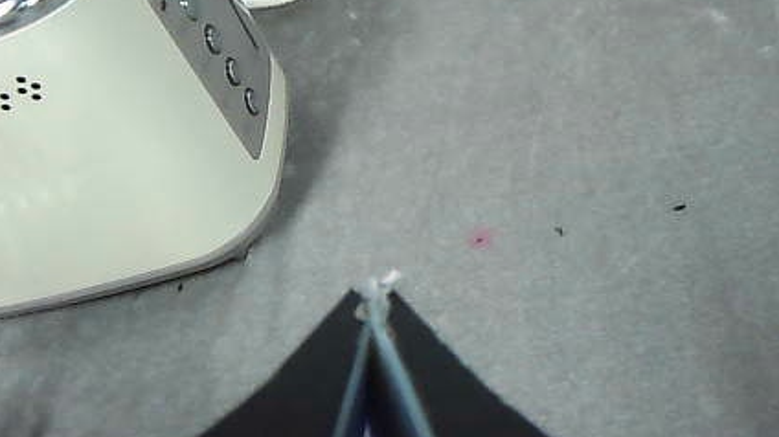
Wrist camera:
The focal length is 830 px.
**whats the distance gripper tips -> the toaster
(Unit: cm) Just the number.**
23.6

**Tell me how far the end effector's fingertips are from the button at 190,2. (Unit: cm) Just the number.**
25.8

